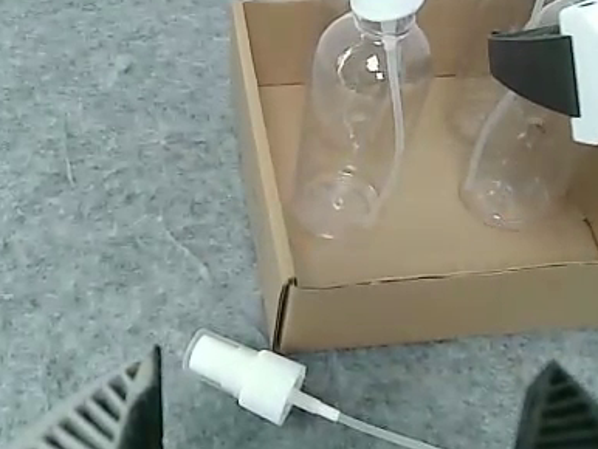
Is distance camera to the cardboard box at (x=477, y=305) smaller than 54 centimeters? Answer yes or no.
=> Yes.
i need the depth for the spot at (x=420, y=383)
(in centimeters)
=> 26.7 centimeters.
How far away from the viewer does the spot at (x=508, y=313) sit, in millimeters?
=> 268 millimeters.
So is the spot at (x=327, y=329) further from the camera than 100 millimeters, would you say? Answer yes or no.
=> Yes.
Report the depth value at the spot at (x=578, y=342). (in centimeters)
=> 28.3 centimeters.
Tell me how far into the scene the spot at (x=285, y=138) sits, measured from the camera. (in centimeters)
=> 34.1 centimeters.
